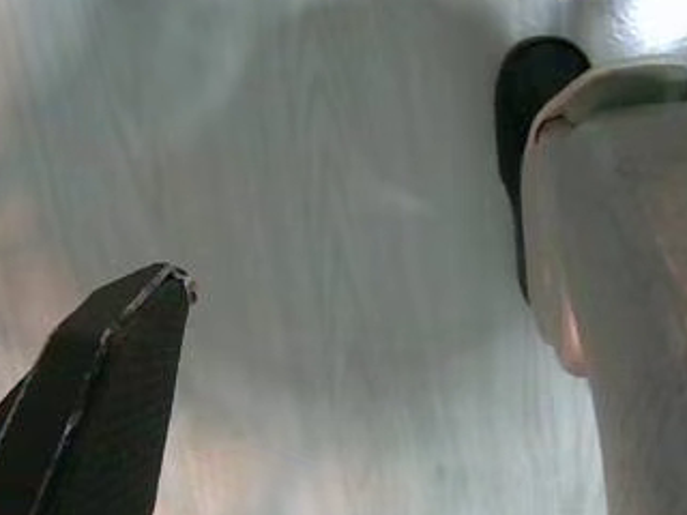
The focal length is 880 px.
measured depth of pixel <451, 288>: 25 in
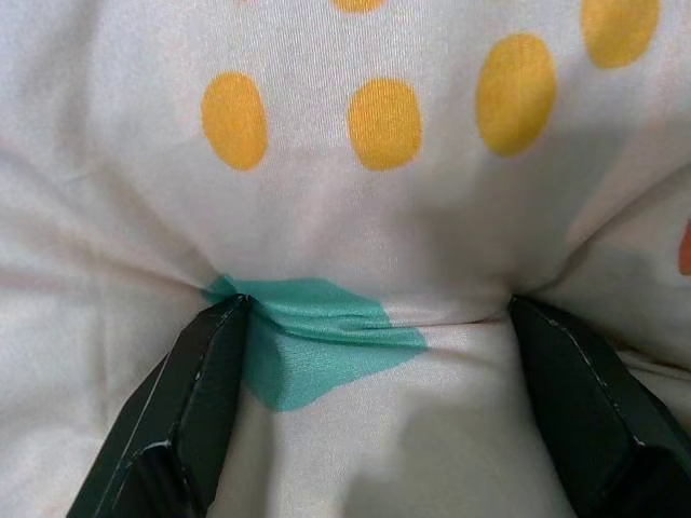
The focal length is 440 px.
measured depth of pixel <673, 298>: 3 in
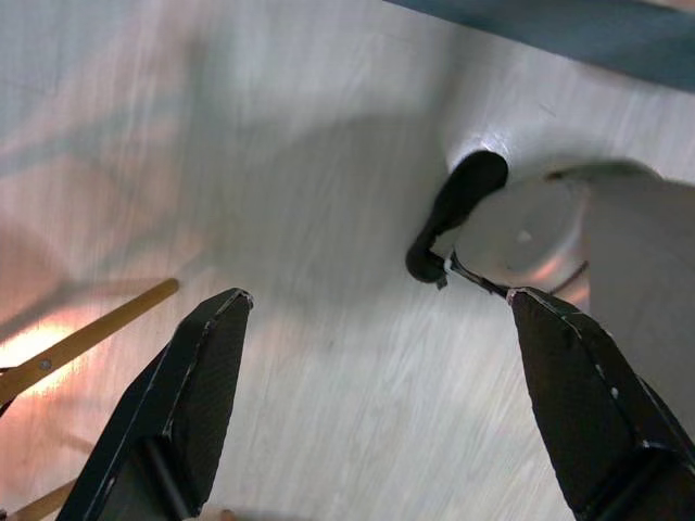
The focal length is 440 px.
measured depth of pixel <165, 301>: 25 in
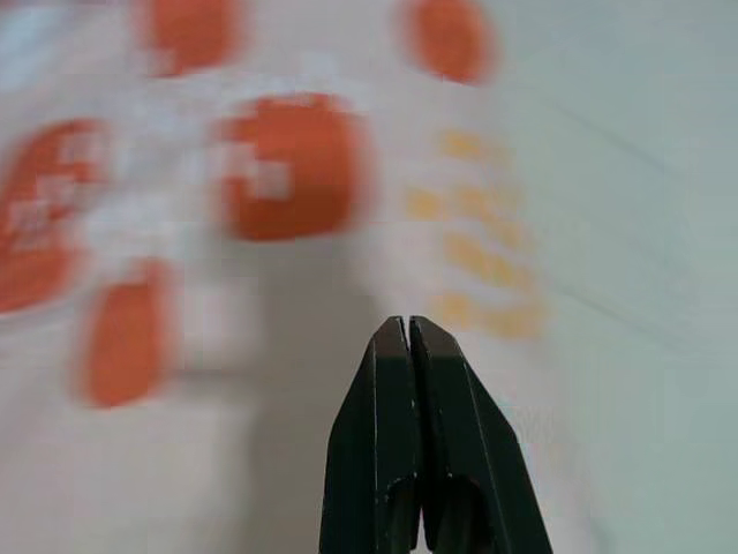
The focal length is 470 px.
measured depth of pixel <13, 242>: 7 in
